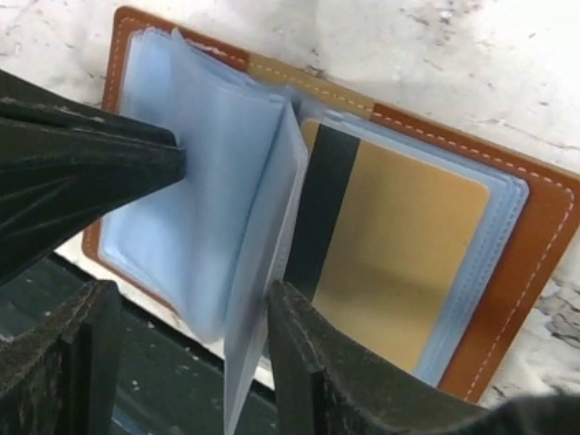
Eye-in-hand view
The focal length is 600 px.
Q: What's the depth to the gold credit card at pixel (395, 257)? Measure in cm. Round it. Answer in JSON.
A: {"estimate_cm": 18}
Q: I'm trying to tell which is farther from the camera, the point at (80, 423) or the point at (453, 266). Answer in JSON.
A: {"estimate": "point at (453, 266)"}
Q: Depth reading at the point at (375, 104)? Measure in cm. Round it. Answer in JSON.
A: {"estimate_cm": 17}
Q: Please identify which of the point at (258, 405) and the point at (261, 98) is nearest the camera. Answer in JSON.
A: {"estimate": "point at (261, 98)"}
